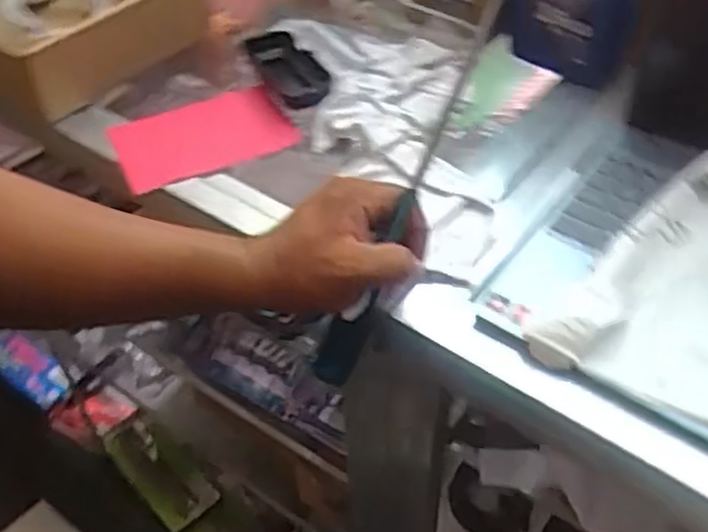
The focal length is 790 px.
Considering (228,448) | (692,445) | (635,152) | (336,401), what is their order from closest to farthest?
(692,445), (635,152), (336,401), (228,448)

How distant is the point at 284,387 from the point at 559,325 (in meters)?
0.599

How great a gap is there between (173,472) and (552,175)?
3.479 ft

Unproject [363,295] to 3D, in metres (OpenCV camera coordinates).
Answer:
(0.006, 0.019, 0.499)

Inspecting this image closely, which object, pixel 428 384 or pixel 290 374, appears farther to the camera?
pixel 290 374

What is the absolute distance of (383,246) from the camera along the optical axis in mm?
492

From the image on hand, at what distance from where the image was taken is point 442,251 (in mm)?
577

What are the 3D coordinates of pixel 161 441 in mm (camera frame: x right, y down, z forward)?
(-364, 332, 1515)

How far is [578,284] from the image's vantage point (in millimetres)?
531

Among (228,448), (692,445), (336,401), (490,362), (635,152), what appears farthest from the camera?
(228,448)

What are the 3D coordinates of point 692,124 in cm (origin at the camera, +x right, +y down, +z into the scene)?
(34.3, -14.3, 78.6)

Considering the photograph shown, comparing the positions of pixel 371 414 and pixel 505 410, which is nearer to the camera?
pixel 505 410

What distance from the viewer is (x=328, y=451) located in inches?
39.56

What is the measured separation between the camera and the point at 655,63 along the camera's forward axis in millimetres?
750

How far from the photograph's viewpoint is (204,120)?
685 mm

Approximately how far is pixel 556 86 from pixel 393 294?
322 millimetres

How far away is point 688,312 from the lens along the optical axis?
0.524m

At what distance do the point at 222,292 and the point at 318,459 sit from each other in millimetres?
534

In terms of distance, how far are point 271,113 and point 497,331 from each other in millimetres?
290

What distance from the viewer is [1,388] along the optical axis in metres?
1.576

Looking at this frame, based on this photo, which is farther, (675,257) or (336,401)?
(336,401)

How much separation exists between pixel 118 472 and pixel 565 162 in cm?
115.6

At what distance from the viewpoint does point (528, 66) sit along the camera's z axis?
29.57 inches
